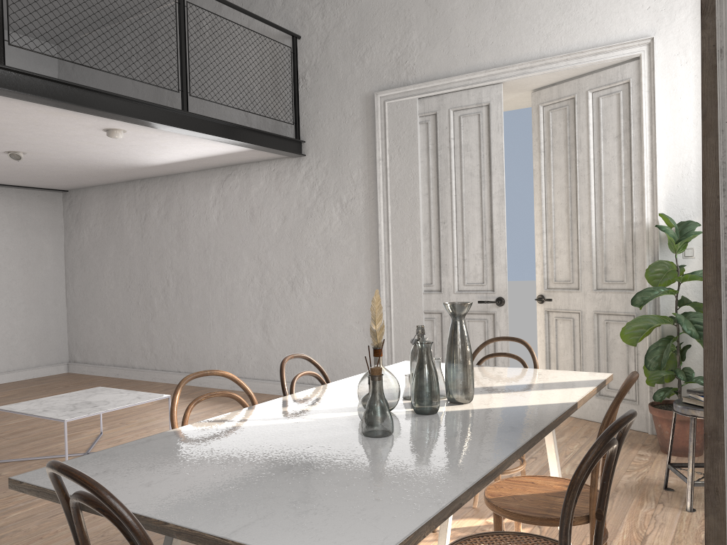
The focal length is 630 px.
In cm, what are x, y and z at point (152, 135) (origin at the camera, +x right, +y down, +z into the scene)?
(-176, -119, 524)

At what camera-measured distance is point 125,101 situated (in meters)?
4.59

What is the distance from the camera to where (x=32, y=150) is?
226 inches

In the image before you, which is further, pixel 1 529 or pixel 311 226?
pixel 311 226

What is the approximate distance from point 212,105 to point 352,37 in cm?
191

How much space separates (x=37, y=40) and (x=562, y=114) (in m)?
6.91

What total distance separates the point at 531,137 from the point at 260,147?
4147 centimetres

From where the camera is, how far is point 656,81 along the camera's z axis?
4.60 m

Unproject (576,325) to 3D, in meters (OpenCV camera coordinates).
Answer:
(1.77, 0.40, 5.25)

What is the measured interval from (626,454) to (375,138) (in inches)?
135

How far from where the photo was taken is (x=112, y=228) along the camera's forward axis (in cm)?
801

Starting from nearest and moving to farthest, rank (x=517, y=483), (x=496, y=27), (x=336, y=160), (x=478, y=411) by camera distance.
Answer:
(x=478, y=411) < (x=517, y=483) < (x=496, y=27) < (x=336, y=160)

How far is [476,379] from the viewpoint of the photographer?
114 inches

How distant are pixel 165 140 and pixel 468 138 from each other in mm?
2625

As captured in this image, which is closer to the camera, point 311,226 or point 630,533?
point 630,533

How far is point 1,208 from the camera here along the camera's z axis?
787cm

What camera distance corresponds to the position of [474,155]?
5.43 meters

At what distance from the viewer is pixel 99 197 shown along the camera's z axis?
8.12 m

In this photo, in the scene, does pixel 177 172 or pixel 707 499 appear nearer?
pixel 707 499

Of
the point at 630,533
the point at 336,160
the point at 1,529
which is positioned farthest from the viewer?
the point at 336,160

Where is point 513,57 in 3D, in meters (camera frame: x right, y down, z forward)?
(1.24, -1.82, 5.18)

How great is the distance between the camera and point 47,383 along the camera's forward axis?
7.72 meters

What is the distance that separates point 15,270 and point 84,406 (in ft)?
14.7
